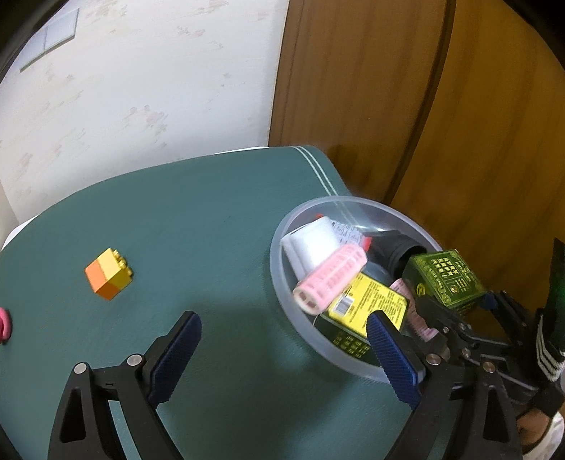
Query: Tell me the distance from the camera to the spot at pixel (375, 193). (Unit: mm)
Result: 332
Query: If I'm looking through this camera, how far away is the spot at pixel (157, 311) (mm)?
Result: 175
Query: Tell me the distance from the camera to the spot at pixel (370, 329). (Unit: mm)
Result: 96
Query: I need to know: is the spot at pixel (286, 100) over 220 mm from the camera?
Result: yep
